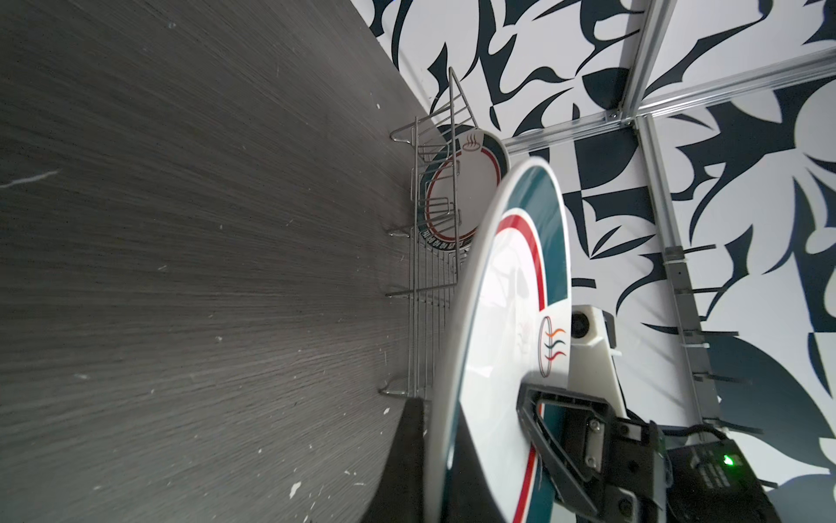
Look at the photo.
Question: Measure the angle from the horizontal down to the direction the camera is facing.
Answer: 25 degrees

